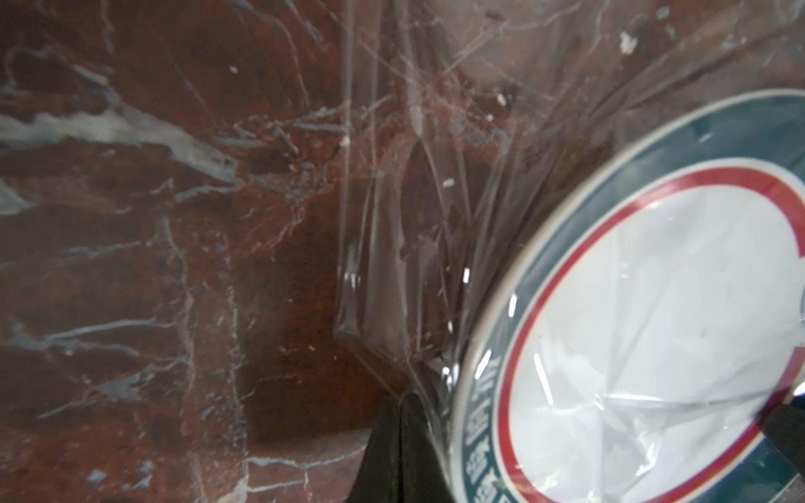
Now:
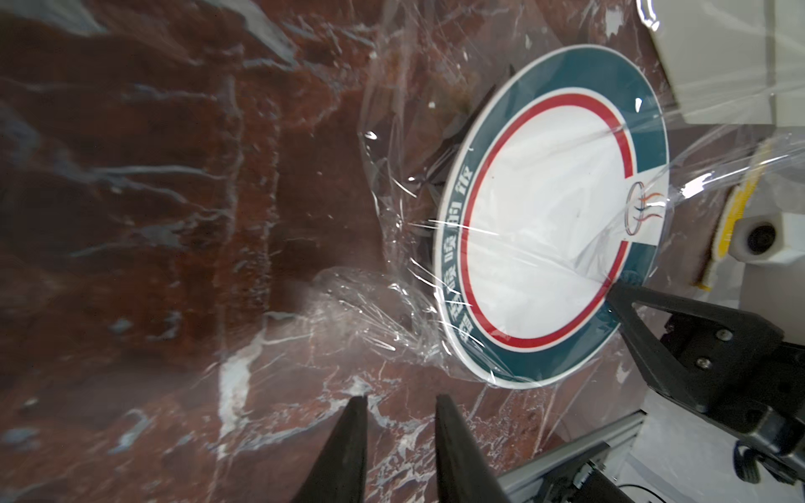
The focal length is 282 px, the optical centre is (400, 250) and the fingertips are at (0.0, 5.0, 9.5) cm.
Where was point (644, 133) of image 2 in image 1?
out of view
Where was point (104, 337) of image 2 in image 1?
[83, 487]
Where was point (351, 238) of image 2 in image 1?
[344, 369]
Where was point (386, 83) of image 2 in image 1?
[370, 171]
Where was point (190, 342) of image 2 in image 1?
[166, 490]
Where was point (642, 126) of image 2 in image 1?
out of view
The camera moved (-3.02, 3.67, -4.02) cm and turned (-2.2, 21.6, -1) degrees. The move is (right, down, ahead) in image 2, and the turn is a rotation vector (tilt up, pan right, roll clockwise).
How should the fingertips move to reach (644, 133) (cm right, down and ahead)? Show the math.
In image 1: out of view, so can't triangulate
Estimated depth ≈ 18.4 cm
Right of the camera ≈ 16.0 cm
Down from the camera ≈ -7.1 cm
Offset = (right, down, depth) − fingertips = (16.0, -7.1, 18.4) − (0.0, 5.0, 9.5) = (16.0, -12.1, 8.9) cm
Would closing now pinch that exact spot? no
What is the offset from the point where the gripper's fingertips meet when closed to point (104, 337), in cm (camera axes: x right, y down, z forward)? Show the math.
In image 1: (83, 487)
Lens distortion: small
Without the rotation = (83, 487) rotated by (2.2, -21.6, 1) degrees = (-343, 659)
Parallax in x = -343 − 104 = -447 px
Pixels from centre = -343 − 400 = -743 px
Depth = (focal length × move right − pixels from centre × move ahead) ÷ parallax = (282 × (-3.02) − (-743) × (-4.02)) ÷ (-447) = (-851.64 − 2986.86) ÷ (-447) = -3838.5 ÷ (-447) = 8.6 cm
Right of the camera ≈ -9.1 cm
Down from the camera ≈ 2.5 cm
Offset = (right, down, depth) − fingertips = (-9.1, 2.5, 8.6) − (0.0, 5.0, 9.5) = (-9.1, -2.5, -0.9) cm
Would closing now pinch that exact spot? no
